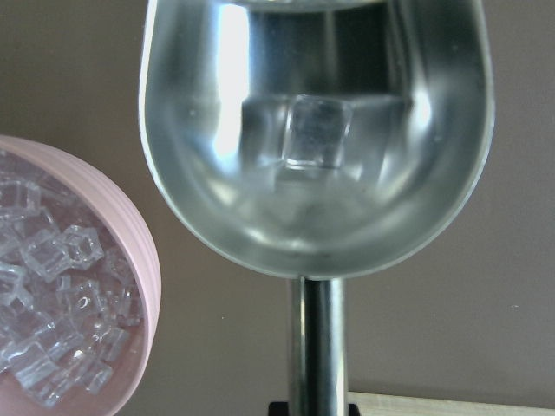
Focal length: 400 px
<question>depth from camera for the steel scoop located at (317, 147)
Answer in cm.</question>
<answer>11.8 cm</answer>
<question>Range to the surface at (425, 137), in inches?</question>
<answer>4.9 in</answer>
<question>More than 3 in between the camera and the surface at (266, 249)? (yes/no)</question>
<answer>yes</answer>
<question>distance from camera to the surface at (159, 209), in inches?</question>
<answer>12.1 in</answer>
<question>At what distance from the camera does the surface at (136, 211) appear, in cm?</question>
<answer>27.2 cm</answer>
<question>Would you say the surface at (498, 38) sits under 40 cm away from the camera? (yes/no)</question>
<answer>yes</answer>
